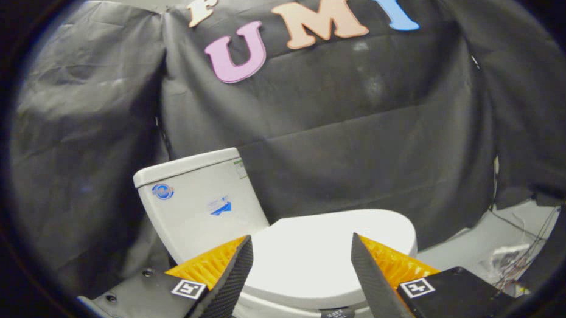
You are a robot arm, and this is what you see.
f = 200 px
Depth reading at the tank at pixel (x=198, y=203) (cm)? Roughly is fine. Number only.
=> 44
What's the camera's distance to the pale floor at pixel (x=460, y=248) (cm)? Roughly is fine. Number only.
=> 42
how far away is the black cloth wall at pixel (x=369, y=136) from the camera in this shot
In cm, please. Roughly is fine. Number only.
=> 68
